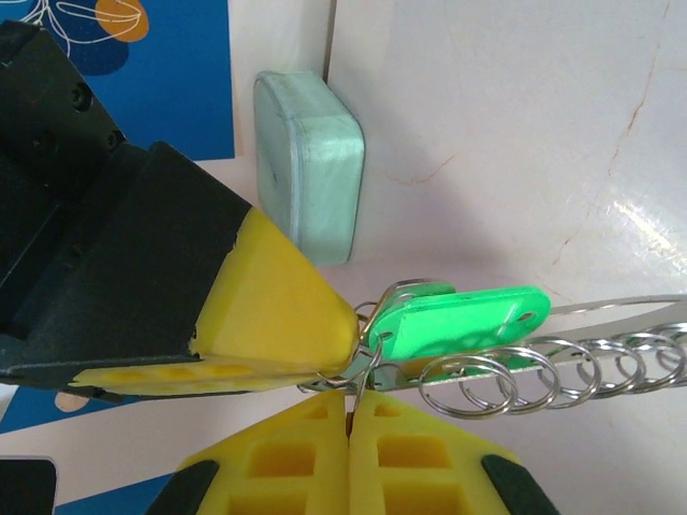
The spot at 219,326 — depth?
8.5 cm.

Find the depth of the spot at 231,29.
59.0 cm.

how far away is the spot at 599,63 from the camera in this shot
21.2 cm.

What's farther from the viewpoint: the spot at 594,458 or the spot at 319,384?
The spot at 594,458.

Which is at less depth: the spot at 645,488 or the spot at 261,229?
The spot at 261,229.

